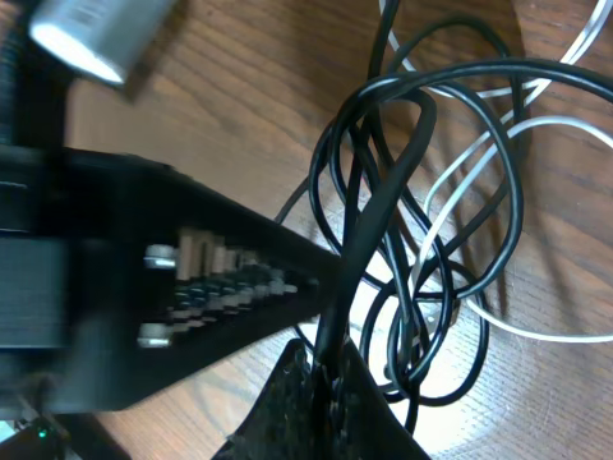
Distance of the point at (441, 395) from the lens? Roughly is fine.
25 cm
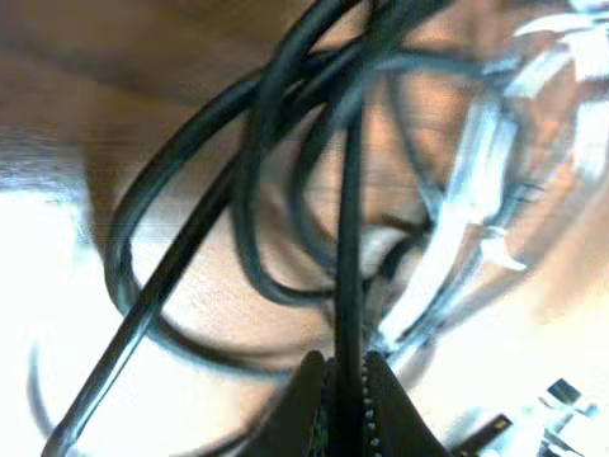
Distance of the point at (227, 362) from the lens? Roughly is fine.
14 cm
